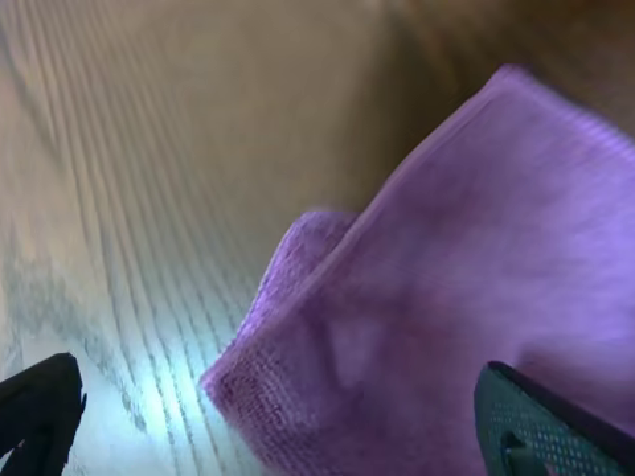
So if I just push forward from here, do I pass within 40 millimetres of the cloth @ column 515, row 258?
(A) No
(B) Yes
(A) No
How far away along the pointing direction is the cloth from the gripper fingertips?
(A) 18 millimetres
(B) 32 millimetres
(C) 57 millimetres
(D) 100 millimetres
(C) 57 millimetres
